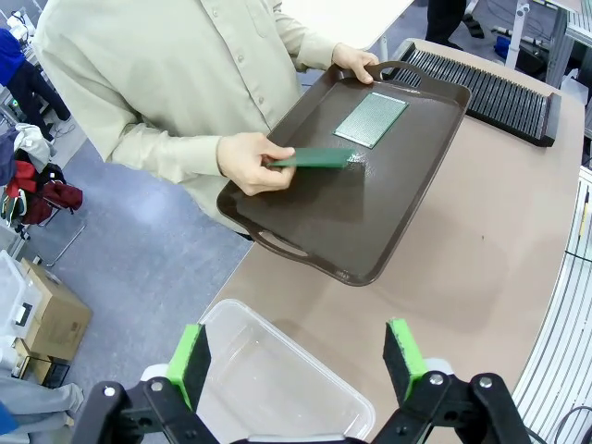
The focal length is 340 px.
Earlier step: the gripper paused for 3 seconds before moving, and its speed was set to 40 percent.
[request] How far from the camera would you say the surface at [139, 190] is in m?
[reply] 2.103
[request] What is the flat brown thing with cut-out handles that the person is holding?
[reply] It is a serving tray.
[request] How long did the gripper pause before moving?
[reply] 3 seconds
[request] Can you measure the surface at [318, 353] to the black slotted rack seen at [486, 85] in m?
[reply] 0.770
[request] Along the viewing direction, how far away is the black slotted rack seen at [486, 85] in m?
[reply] 0.725
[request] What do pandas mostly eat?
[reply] Pandas mostly eat bamboo.
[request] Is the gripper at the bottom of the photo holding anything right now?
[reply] No, its jaws look empty.
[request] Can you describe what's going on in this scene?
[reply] A person in a pale button-up shirt stands at a tan table, holding a brown tray and handling green boards over it. A clear plastic bin sits near the gripper, and a black slotted rack is at the far side of the table. Behind them is a blue-grey floor with bags, a cardboard box and other people partly in view.
